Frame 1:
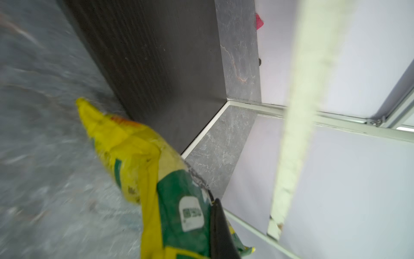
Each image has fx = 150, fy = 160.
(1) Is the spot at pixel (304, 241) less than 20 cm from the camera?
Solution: No
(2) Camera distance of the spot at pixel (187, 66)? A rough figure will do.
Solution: 22 cm
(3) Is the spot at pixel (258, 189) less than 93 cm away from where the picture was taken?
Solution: Yes
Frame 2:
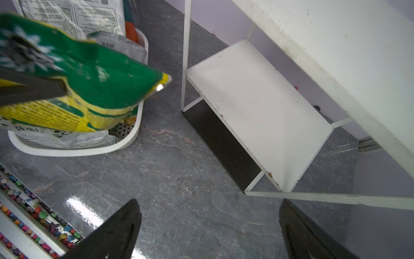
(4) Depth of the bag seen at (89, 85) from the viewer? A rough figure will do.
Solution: 11 cm
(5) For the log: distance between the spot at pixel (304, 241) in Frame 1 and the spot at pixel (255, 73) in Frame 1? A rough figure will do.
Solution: 48 cm
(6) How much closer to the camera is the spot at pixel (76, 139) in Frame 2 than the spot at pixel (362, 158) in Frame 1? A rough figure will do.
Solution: 16 cm
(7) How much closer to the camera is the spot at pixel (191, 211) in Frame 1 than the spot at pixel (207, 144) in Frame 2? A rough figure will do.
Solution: 36 cm
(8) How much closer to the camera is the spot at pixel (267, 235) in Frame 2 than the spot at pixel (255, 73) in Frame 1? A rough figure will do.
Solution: 10 cm
